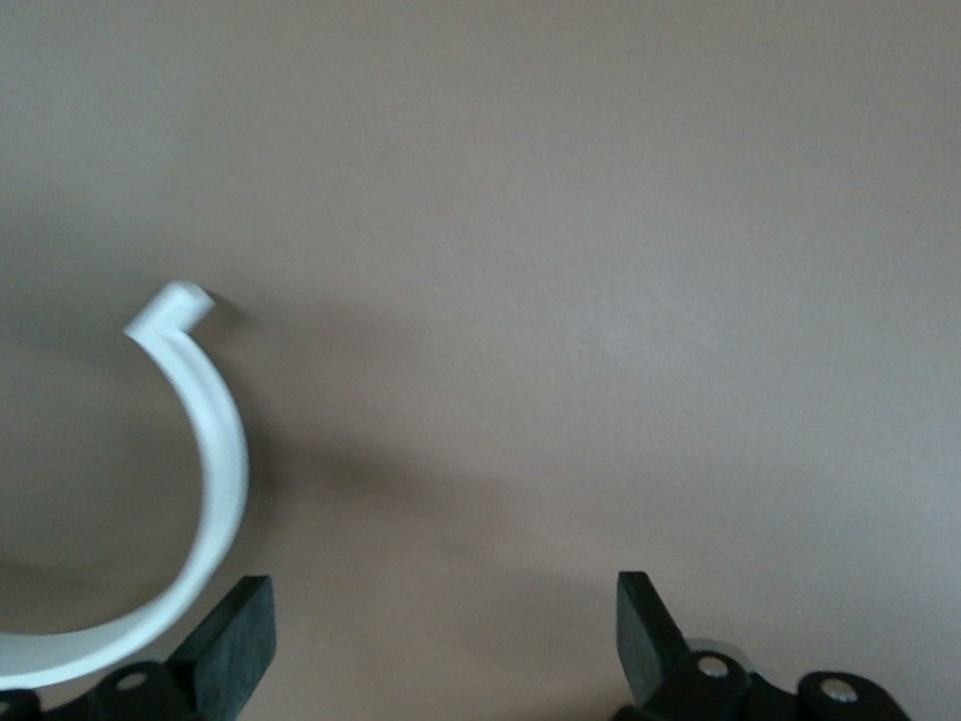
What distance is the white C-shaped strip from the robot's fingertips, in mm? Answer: 189 mm
